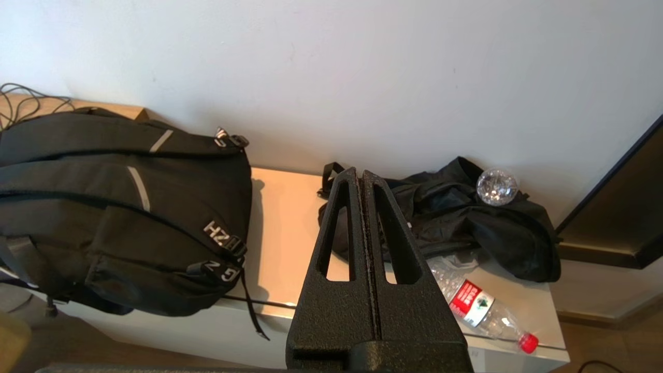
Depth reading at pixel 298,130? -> Its depth is about 74.3 cm.
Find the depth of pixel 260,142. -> About 78.7 cm.
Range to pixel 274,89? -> Somewhere near 67.0 cm.
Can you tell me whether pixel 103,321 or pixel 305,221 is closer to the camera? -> Closer: pixel 305,221
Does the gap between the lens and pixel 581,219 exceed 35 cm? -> yes
